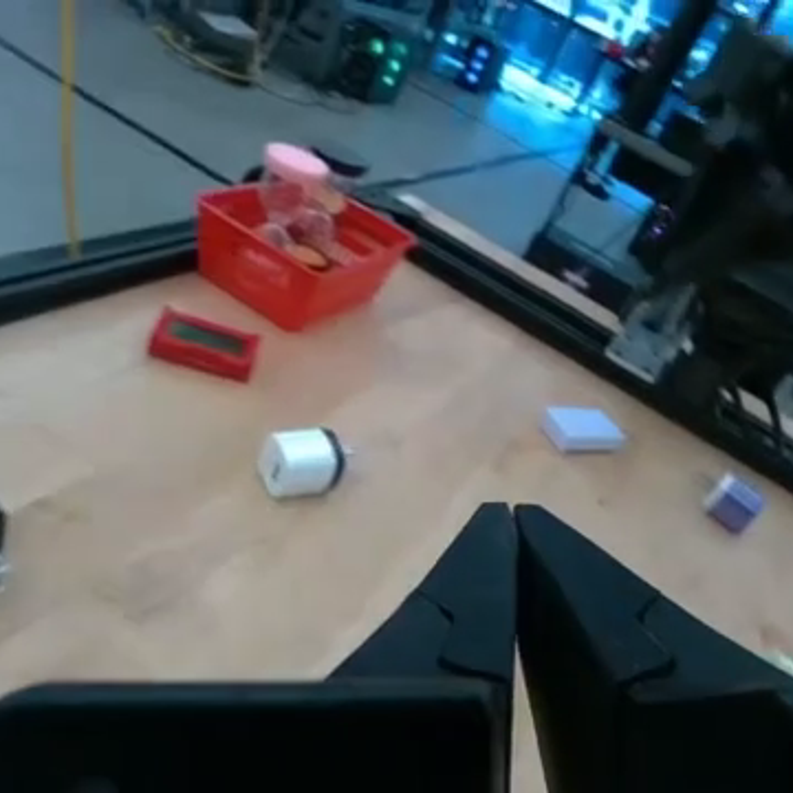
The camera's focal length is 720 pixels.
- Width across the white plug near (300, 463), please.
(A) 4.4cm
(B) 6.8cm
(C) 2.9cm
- (A)
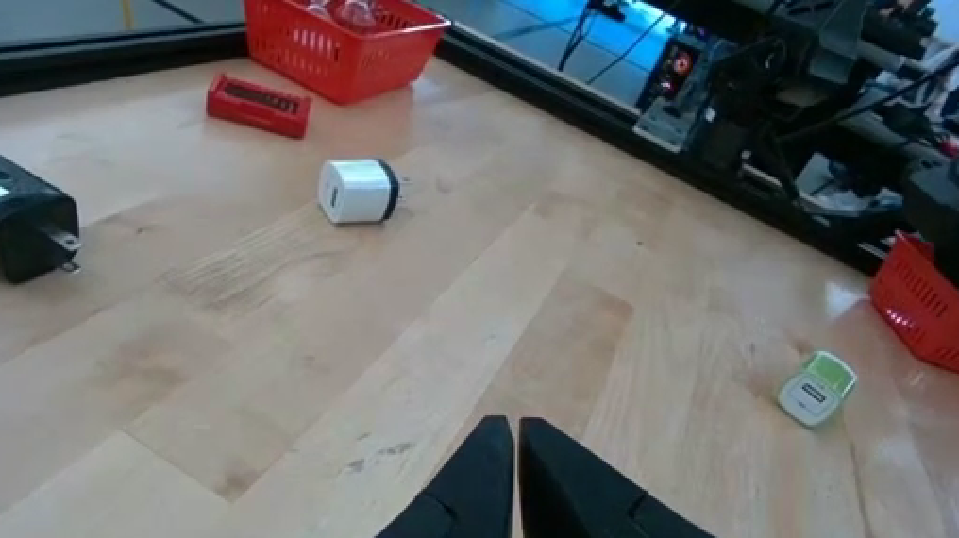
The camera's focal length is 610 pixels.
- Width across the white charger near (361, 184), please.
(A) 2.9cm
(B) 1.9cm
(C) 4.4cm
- (C)
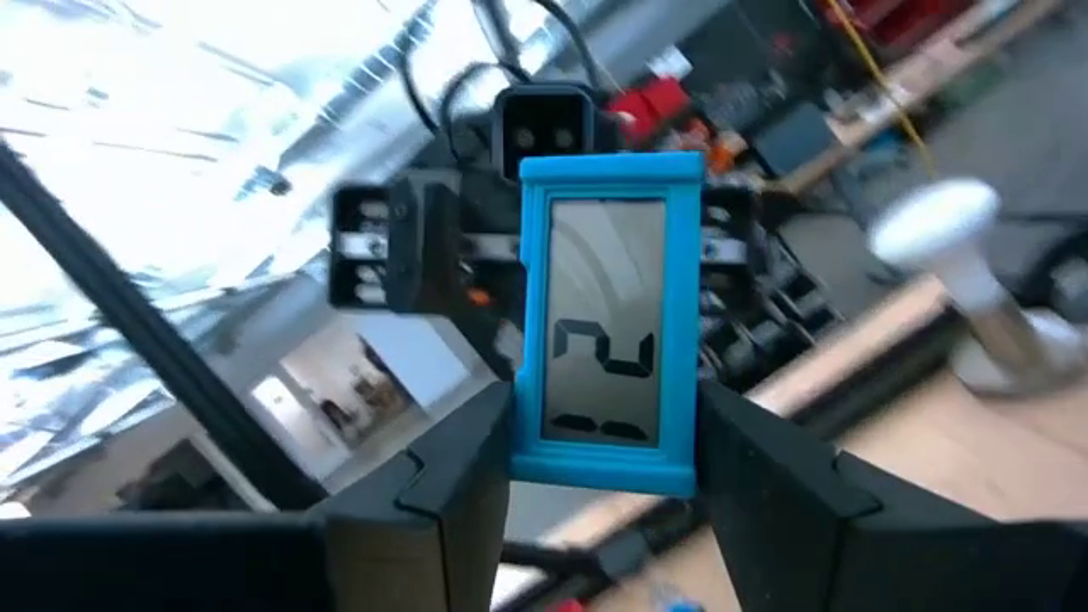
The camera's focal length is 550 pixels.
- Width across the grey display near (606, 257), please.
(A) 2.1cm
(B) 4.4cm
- (A)
